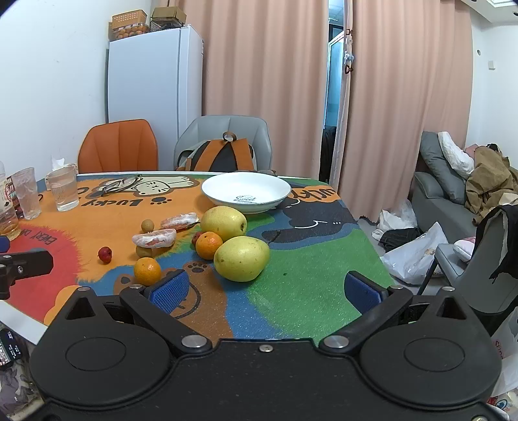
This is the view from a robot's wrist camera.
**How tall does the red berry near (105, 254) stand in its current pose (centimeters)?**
I'd say 2.1 cm.

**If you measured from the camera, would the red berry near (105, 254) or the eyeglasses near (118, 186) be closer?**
The closer one is the red berry.

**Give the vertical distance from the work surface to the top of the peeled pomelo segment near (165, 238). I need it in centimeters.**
Its top is 4.0 cm up.

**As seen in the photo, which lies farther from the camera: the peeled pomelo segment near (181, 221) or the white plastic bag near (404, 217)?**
The white plastic bag is further.

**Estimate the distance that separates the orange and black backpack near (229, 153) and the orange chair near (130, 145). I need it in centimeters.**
I get 61.8 cm.

